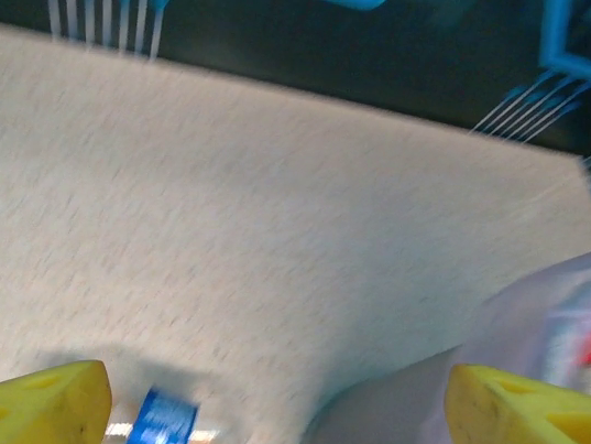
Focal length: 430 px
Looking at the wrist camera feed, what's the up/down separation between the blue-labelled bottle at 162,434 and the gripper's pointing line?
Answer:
Estimate: 19.8 cm down.
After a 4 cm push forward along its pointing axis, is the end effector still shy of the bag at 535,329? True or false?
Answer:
True.
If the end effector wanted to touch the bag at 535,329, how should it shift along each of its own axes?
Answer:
Move 11.3 cm right, 5.1 cm down and 8.0 cm forward.
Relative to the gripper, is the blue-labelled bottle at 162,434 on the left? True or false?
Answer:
True.
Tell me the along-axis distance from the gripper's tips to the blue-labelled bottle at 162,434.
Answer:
Roughly 13.6 cm ahead of the tips.
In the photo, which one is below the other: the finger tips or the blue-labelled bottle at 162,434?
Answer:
In the photo, the blue-labelled bottle at 162,434 is below the finger tips.
